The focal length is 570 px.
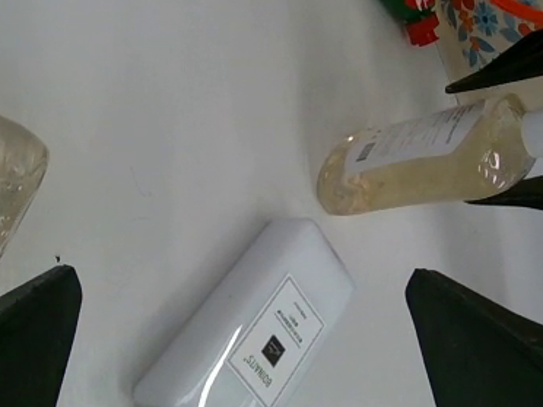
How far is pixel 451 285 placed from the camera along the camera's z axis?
12.7 centimetres

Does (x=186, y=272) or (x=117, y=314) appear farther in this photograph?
(x=186, y=272)

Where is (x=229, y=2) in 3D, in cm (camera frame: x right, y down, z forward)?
(-3.1, -15.2, 42.7)

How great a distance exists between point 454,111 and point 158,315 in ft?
0.811

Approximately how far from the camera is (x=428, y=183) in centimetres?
39.9

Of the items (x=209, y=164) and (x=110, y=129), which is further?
(x=209, y=164)

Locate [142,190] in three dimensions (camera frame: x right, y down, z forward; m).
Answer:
(-0.082, -0.008, 0.359)

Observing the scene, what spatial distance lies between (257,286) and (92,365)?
0.109 metres

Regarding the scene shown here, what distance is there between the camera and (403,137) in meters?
0.421

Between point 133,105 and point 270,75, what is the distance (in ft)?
0.417

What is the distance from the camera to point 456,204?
0.604 metres

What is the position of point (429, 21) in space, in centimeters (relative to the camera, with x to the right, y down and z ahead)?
(15.1, -17.4, 54.6)

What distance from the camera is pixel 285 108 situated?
45.3cm

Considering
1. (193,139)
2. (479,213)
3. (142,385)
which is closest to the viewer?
(142,385)

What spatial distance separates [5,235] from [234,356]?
14.7 centimetres

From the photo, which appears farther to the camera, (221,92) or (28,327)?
(221,92)

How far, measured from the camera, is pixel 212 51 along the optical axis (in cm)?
40.9

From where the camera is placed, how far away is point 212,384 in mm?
324

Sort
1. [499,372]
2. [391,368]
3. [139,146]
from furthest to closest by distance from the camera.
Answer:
[391,368] > [139,146] > [499,372]

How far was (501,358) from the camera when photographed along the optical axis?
9.6 centimetres

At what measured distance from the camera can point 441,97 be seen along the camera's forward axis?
610 mm

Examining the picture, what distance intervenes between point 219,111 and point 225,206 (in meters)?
0.069

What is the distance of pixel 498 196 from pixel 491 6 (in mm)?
233
